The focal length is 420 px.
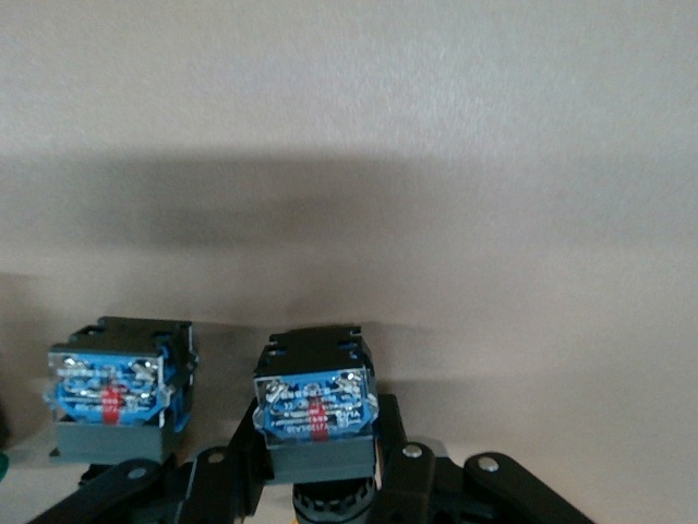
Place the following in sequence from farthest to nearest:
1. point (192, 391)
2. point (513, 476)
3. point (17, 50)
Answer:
point (192, 391), point (17, 50), point (513, 476)

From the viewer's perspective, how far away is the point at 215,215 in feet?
0.464

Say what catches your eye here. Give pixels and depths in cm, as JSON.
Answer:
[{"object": "blue relay", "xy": [316, 408], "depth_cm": 12.9}]

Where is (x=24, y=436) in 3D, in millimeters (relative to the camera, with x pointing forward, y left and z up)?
(162, 127, -67)

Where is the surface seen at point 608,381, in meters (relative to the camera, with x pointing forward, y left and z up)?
(0.160, -0.098, -0.045)

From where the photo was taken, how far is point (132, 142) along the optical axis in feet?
0.441

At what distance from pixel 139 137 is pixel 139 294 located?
5.4 cm

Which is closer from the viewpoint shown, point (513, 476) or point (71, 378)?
point (513, 476)

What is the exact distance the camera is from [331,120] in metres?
0.134

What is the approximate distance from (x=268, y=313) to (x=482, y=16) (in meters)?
0.118

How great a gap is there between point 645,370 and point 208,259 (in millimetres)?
167

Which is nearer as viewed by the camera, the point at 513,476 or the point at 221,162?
the point at 513,476

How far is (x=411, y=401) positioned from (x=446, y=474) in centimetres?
4.8

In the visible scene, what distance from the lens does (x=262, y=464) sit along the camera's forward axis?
13.6cm

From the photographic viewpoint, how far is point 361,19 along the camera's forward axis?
126 millimetres

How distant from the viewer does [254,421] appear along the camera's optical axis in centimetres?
13.0

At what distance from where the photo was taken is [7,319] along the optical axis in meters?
0.150

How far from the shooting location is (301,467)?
0.132m
